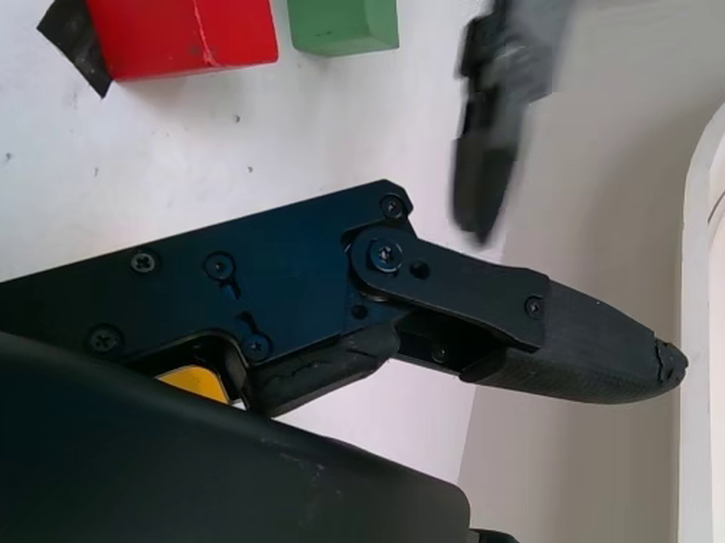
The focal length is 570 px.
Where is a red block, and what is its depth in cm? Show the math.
Position in the image: (149, 36)
Endpoints: (100, 40), (276, 40)
Size in pixels = 276 - 100 = 176 px
True size ≈ 6.3 cm
Depth = focal length * true size / size in pixels = 570 * 6.3 / 176 = 20.4 cm
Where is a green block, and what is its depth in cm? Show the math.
Position in the image: (329, 28)
Endpoints: (291, 28), (397, 28)
Size in pixels = 397 - 291 = 106 px
True size ≈ 5.8 cm
Depth = focal length * true size / size in pixels = 570 * 5.8 / 106 = 31.2 cm
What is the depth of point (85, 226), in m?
0.213
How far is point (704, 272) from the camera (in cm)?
59.0
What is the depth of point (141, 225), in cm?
23.6
